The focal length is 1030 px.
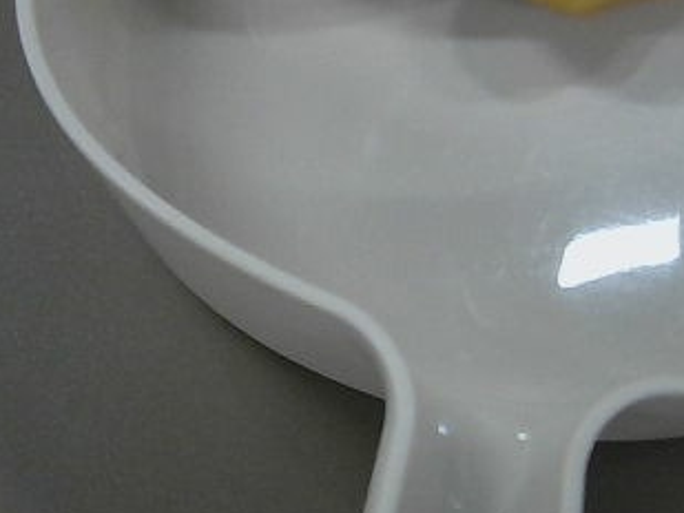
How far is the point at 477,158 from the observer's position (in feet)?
0.809

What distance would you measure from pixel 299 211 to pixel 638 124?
87 millimetres

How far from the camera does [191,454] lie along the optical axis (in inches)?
8.50

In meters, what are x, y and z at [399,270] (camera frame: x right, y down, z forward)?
(0.013, 0.003, 0.234)

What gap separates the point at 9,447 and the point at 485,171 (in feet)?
0.404

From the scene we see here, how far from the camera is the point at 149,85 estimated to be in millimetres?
251

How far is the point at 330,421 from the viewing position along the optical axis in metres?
0.220

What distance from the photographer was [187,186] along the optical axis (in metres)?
0.240

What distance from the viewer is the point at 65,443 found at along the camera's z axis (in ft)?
0.708

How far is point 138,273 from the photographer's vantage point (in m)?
0.232

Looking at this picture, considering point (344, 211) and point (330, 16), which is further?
point (330, 16)

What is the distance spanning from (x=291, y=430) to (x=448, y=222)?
6.1 centimetres

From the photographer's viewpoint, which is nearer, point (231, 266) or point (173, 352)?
point (231, 266)

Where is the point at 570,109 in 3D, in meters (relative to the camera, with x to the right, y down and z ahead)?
(0.056, -0.036, 0.254)

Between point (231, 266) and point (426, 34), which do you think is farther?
point (426, 34)

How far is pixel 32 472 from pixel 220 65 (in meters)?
0.106

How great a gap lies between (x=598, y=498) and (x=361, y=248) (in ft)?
0.248

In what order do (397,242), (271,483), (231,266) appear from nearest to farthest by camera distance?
(231,266), (271,483), (397,242)

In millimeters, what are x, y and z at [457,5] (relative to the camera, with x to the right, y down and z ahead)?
(30, -64, 265)

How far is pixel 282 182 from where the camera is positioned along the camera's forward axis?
0.242m

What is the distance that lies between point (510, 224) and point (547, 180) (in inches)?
0.61

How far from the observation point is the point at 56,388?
221 mm

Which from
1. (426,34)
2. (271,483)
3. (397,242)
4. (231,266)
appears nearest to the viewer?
(231,266)
